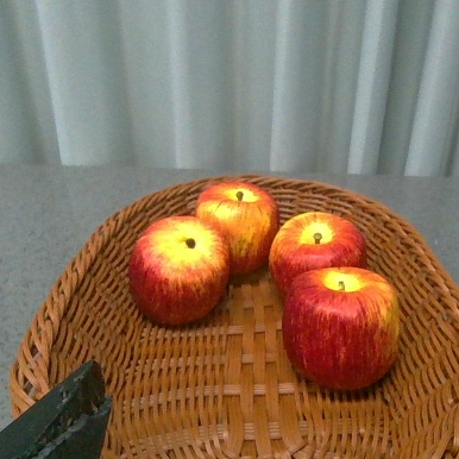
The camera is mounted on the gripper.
Sideways adjustment for the basket at pixel column 169, row 448 in m?
Left: 0.051 m.

How far into the scene is the basket at pixel column 169, row 448, counting from the camera in m?
0.244 m.

Vertically, in the gripper's view, how far is the basket at pixel column 169, row 448 from the jaws' center line in m?
Down: 0.134 m.

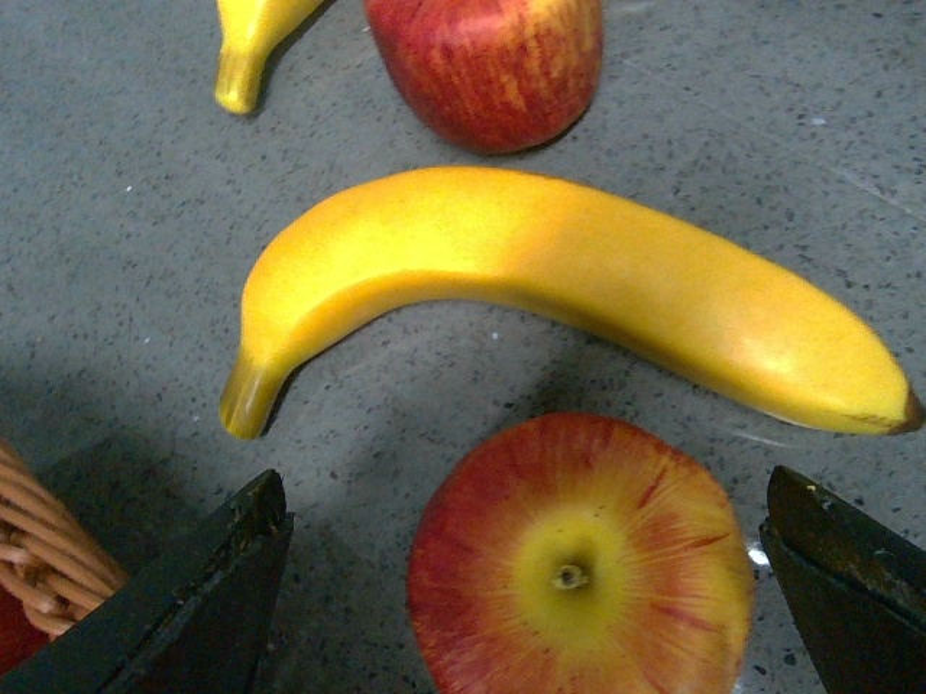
Sideways adjustment for the banana at pixel column 579, row 282 in m?
Right: 0.022 m.

How far into the scene is the apple at pixel column 579, row 571, counting from the camera in m?
0.104 m.

Vertically, in the gripper's view, how far is the banana at pixel column 579, row 282 from the jaws' center line in m?
Up: 0.011 m.

